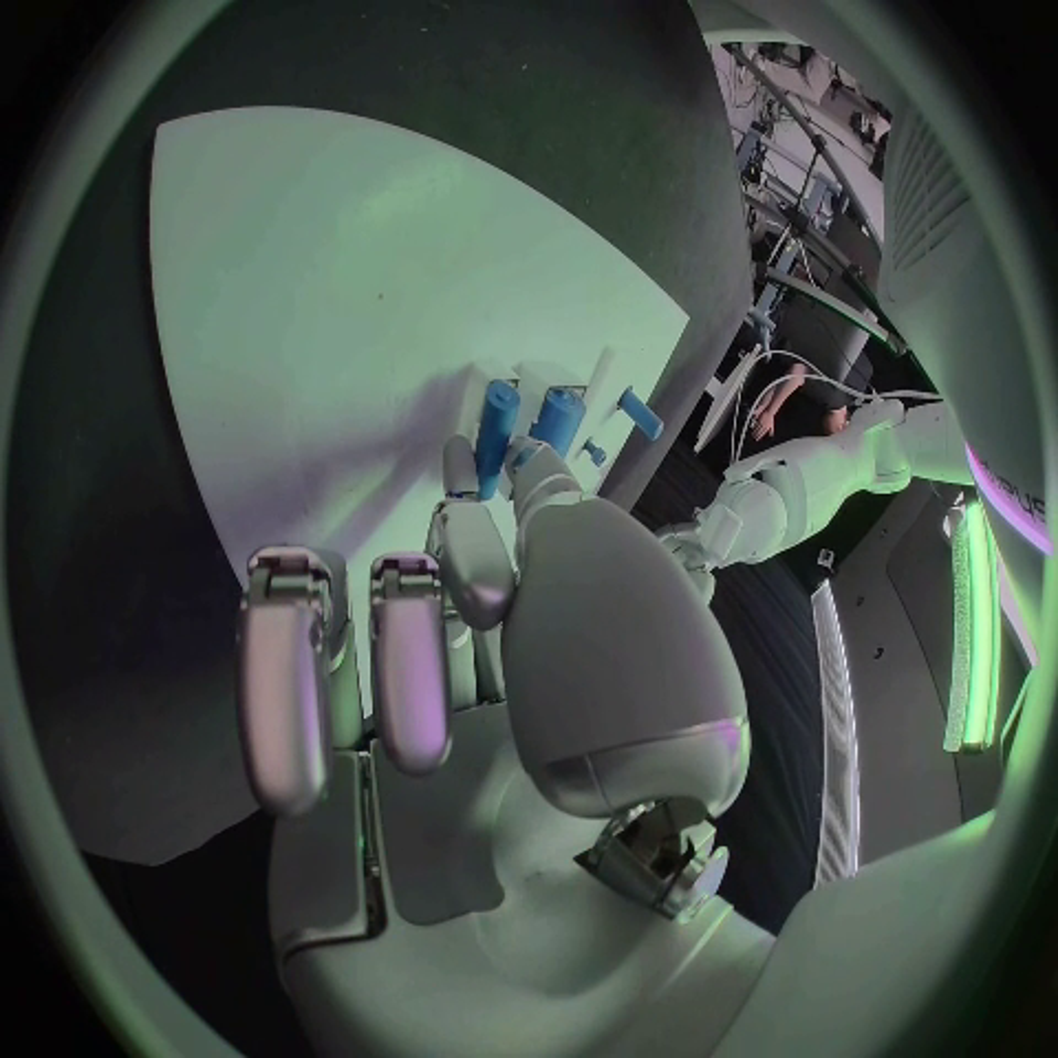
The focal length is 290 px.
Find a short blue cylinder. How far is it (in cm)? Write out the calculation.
Pixel: (563, 408)
Edges: (540, 411), (577, 427)
Size in the image = √((577 - 540)² + (427 - 411)²) = 40 px
Actual size ≈ 2.1 cm
Distance = focal length · actual size / size in the image = 290 · 2.1 / 40 = 15.2 cm
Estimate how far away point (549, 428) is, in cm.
15.3
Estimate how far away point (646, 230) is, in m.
0.144
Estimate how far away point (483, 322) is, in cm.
11.4
